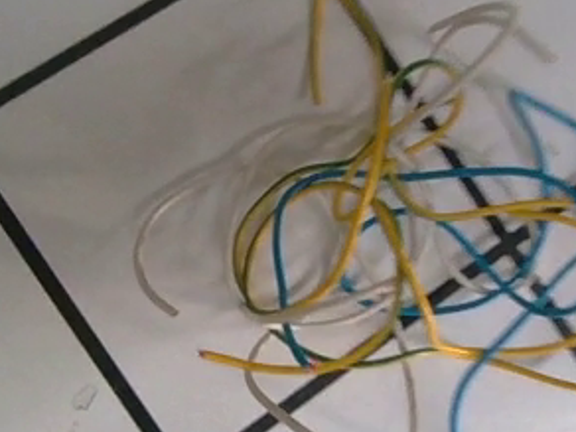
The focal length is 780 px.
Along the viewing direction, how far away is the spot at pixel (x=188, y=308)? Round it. 0.19 m
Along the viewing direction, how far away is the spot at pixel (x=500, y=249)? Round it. 0.20 m
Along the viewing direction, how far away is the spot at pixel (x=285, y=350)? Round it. 0.19 m
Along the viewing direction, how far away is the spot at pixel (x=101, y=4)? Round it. 0.19 m
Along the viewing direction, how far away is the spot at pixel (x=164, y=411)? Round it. 0.19 m
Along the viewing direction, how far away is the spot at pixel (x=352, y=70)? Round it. 0.20 m
